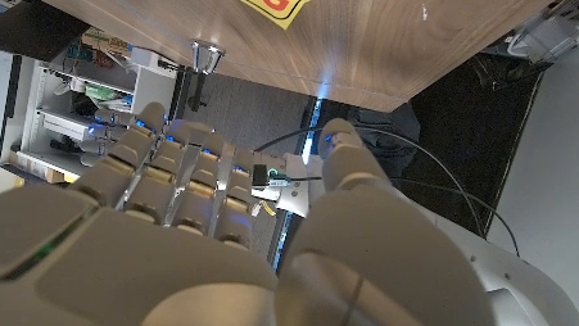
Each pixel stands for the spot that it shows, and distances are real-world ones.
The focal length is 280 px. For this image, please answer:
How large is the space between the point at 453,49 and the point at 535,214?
157.1 centimetres

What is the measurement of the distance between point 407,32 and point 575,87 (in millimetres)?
1638

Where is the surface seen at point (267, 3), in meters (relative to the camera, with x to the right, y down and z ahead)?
(-0.024, -0.152, 0.290)

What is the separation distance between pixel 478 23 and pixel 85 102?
247.3cm

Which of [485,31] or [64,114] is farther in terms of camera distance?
[64,114]

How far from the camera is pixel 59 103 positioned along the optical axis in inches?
78.44

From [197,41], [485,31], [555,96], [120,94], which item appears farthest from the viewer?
[120,94]

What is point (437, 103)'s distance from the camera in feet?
5.988

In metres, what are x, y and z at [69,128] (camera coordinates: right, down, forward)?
(-1.654, -0.237, 1.898)

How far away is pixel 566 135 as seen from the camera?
147.4cm

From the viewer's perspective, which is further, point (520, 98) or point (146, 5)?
point (520, 98)

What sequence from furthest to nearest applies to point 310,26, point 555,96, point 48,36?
point 555,96 > point 48,36 > point 310,26

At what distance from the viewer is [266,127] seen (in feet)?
7.084

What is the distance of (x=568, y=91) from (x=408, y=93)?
143.0cm

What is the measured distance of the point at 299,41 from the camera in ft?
1.301

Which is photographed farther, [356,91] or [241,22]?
[356,91]

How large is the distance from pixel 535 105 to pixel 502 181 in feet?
1.274

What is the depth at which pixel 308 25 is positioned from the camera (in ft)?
1.100

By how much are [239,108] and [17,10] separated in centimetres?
153.7

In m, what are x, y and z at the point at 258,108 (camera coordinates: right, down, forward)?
(-0.245, -0.384, 2.144)

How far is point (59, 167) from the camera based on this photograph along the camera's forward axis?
1.837 meters

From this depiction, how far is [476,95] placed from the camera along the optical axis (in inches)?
69.66

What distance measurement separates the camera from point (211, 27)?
0.426m
